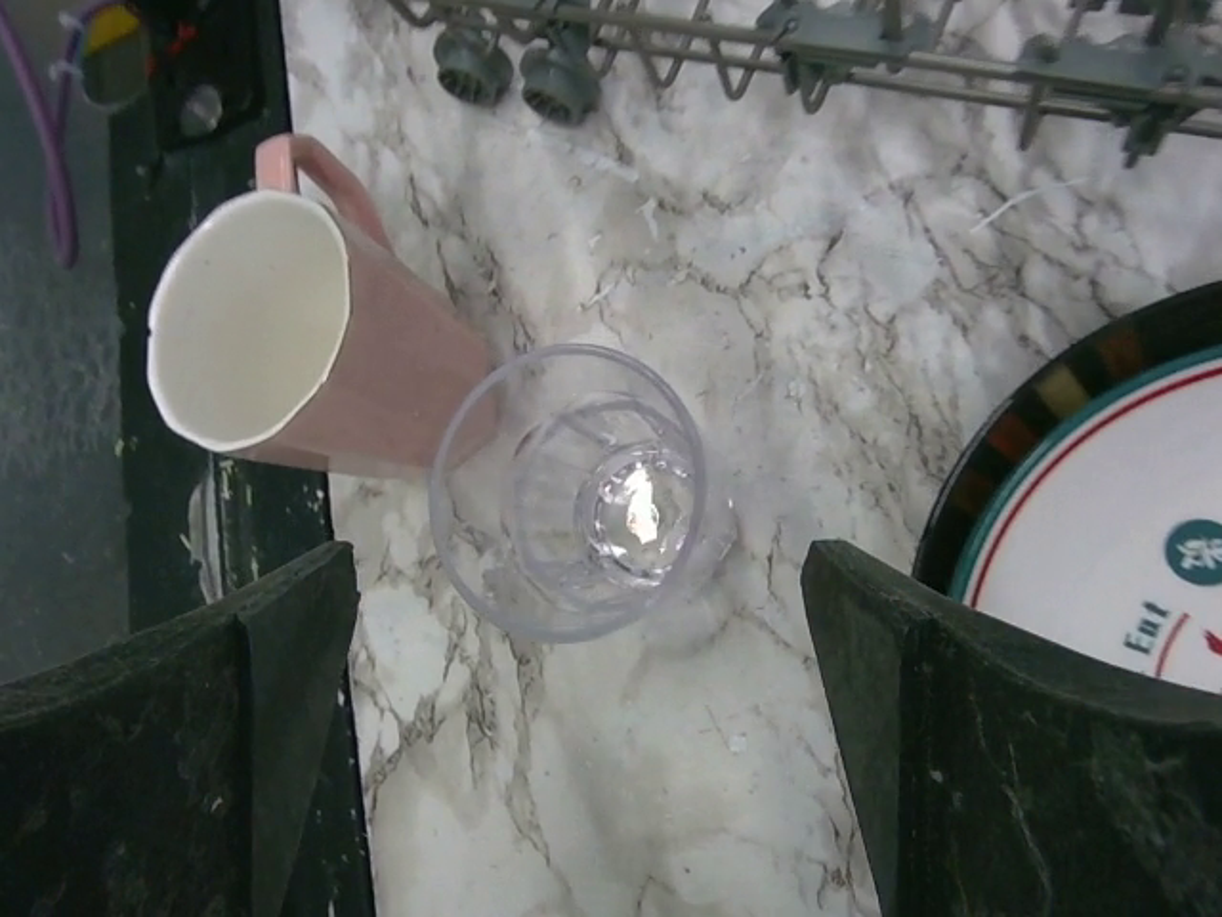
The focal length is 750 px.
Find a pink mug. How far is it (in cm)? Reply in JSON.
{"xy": [302, 352], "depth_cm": 28.1}
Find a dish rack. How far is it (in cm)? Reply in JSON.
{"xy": [1152, 85], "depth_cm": 17.8}
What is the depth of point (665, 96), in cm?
31.9
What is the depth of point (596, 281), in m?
0.317
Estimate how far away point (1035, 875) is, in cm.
7.2
